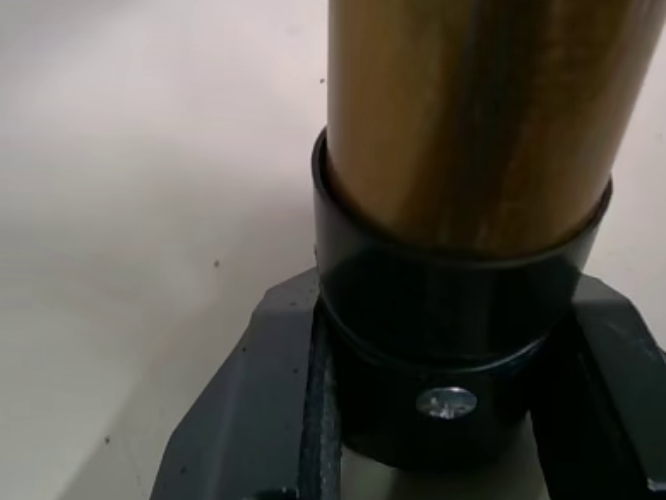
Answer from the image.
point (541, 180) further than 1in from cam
yes

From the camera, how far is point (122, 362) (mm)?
102mm

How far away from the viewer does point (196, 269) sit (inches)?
4.3in

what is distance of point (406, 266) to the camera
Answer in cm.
6.2cm

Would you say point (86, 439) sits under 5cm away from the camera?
no

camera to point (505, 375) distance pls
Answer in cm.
7.3cm

